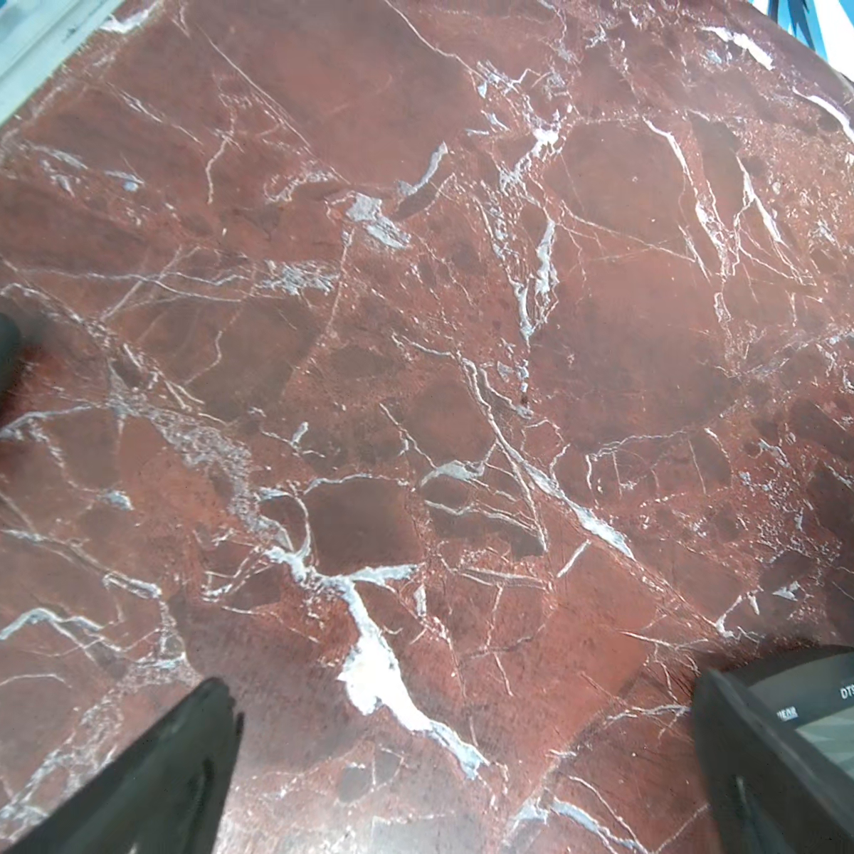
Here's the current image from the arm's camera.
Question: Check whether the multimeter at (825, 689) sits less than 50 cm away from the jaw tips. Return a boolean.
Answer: true

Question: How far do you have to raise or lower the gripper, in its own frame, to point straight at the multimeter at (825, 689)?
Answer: down: 9.7 cm

